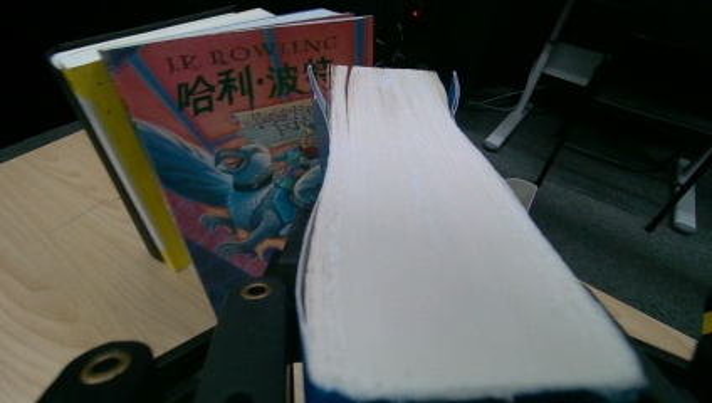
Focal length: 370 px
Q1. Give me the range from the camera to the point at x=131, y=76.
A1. 8.4 inches

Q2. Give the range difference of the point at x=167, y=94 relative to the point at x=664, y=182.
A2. -52.5 inches

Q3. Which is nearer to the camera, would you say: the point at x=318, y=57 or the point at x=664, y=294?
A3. The point at x=318, y=57

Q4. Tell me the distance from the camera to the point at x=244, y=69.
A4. 9.6 inches

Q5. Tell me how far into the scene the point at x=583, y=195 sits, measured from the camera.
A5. 58.0 inches

